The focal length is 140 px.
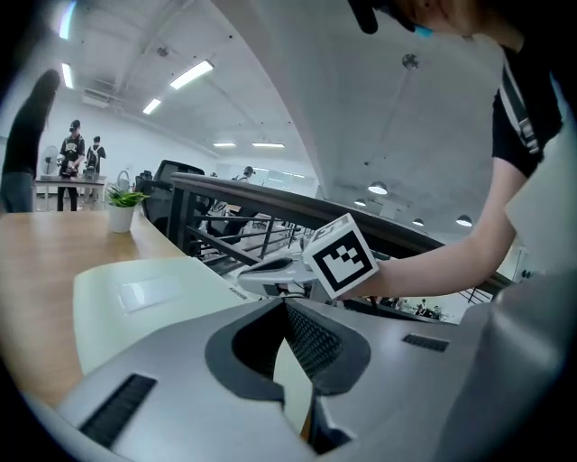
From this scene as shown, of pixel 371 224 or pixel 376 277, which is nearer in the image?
pixel 376 277

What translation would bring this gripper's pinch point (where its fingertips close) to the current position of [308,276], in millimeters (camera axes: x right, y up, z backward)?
(18, 1, -44)

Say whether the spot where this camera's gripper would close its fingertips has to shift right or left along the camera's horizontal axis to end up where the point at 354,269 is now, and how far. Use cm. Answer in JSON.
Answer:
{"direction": "right", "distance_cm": 6.4}

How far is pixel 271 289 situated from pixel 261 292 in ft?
0.066

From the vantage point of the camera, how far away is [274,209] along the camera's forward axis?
0.391 metres

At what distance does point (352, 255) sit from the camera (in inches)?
5.17

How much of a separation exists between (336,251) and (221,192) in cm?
45.6

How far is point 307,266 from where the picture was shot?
6.38 inches

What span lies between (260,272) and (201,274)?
0.476 feet

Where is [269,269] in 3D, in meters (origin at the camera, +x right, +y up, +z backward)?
(-0.028, -0.061, -0.215)

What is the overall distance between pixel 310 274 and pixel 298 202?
0.245m

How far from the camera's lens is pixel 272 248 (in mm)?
2675

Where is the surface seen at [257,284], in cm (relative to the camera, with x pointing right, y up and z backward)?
(-4.0, -7.5, -18.2)

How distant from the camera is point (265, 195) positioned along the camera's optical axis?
15.43 inches

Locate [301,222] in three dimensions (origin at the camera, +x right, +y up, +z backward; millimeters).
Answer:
(42, 25, -370)

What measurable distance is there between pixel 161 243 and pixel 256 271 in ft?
1.449

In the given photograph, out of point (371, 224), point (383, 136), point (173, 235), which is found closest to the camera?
point (371, 224)

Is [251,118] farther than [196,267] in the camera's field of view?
Yes

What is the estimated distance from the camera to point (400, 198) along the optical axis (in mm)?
5215

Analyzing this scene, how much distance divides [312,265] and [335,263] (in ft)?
0.080

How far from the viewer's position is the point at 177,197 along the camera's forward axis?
59.8 centimetres

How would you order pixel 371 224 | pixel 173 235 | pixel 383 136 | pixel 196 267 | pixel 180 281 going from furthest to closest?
pixel 383 136 → pixel 173 235 → pixel 371 224 → pixel 196 267 → pixel 180 281

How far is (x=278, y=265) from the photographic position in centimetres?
21.7

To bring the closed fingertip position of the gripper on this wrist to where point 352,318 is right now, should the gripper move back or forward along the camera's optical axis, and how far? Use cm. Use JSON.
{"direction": "back", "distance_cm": 4.2}

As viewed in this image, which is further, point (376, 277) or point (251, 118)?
point (251, 118)

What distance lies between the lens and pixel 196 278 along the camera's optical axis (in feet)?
0.762

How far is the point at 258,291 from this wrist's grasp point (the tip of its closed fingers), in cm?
9.2
